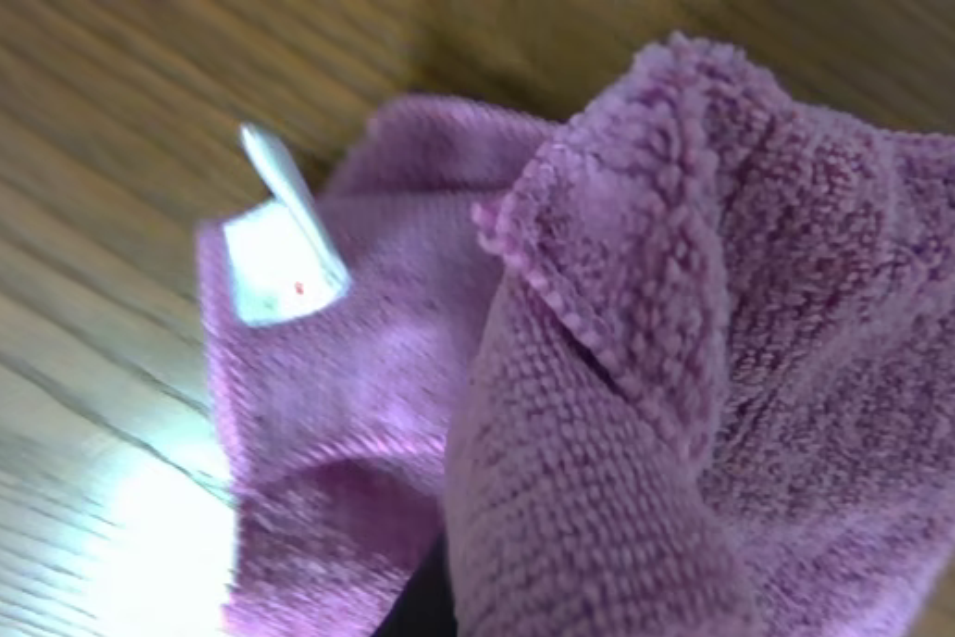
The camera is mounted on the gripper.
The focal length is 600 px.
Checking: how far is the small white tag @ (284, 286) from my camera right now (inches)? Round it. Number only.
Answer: 5
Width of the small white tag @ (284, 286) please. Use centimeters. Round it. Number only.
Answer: 2
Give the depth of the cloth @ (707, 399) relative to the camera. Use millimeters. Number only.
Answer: 77
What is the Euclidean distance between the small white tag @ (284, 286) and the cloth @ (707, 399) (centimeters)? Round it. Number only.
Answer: 8
